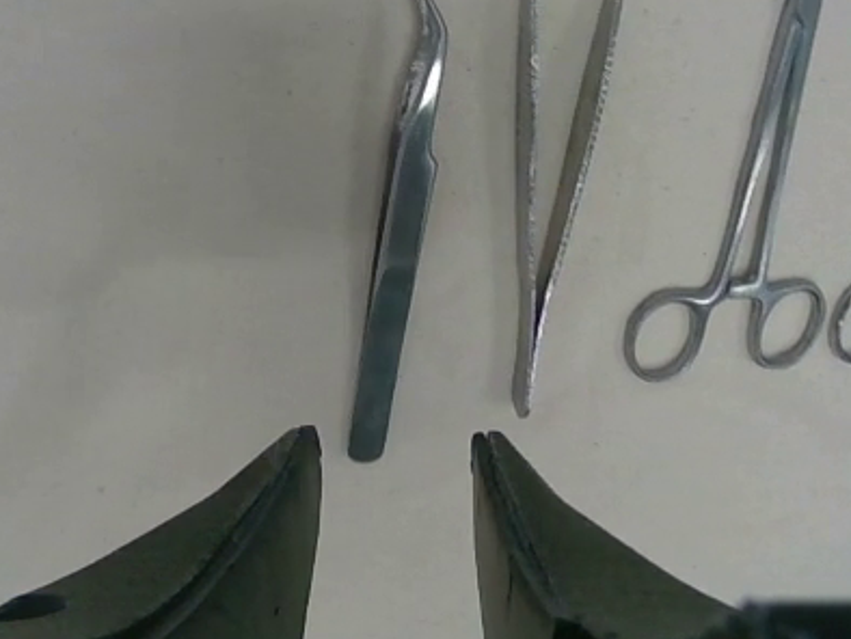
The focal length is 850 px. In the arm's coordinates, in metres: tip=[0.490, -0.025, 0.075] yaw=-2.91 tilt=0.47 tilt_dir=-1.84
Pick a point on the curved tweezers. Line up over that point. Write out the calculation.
Curved tweezers: pixel (411, 182)
Spot straight below the gripper: (354, 317)
Gap right in the image ≈ 0.014 m
Gap up in the image ≈ 0.032 m
Image right, in the arm's axes = (cos(yaw), sin(yaw)) = (cos(-2.91), sin(-2.91)) = (-0.973, -0.230)
Image up, in the arm's axes = (-sin(yaw), cos(yaw)) = (0.230, -0.973)
Move = gap right · image right + gap up · image up = 0.014 · (-0.973, -0.230) + 0.032 · (0.230, -0.973) = (-0.006, -0.034) m
Goal = tip + move = (0.490, -0.025) + (-0.006, -0.034) = (0.484, -0.059) m
Length of the move = √((-0.006)² + (-0.034)²) = 0.035 m
Lined up to begin with (within 0.02 m)? 0.035 ≥ 0.02, so no
